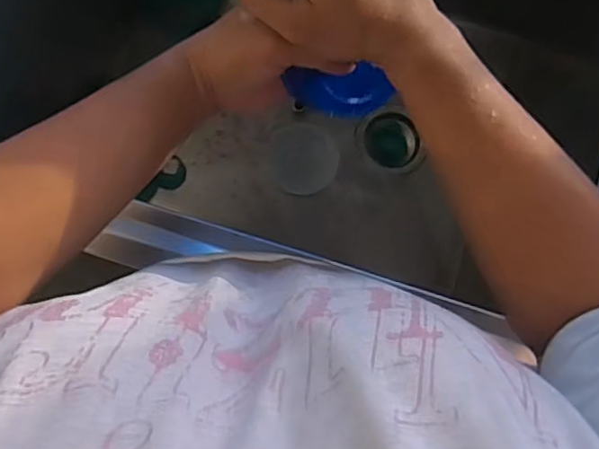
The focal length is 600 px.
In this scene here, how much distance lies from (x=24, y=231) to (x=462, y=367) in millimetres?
233

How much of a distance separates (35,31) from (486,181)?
52.6 cm

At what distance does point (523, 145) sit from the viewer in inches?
12.86

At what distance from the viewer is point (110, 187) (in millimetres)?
360

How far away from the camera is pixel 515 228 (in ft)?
1.085

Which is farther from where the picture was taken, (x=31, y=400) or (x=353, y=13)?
(x=353, y=13)

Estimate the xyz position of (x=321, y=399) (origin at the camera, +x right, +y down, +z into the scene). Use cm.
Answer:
(0.8, 6.4, 23.3)

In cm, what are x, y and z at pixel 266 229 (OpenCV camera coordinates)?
(-4.9, 0.3, 89.9)

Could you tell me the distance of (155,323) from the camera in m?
0.244

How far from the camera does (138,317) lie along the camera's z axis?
24.3 centimetres

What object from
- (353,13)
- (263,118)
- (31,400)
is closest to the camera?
(31,400)

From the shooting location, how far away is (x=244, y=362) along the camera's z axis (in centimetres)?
27.1

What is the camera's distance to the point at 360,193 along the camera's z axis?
88.2 centimetres

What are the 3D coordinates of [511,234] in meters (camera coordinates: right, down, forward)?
(0.117, 0.004, 0.333)

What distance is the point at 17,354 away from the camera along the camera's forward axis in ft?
0.697

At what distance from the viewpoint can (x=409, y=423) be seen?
8.34 inches

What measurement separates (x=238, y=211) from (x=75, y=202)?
0.559m

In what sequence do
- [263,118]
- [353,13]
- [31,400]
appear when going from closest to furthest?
[31,400] → [353,13] → [263,118]

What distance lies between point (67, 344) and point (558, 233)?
0.799 ft

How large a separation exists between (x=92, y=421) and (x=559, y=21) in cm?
72.8

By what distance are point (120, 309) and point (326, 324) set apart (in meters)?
0.083
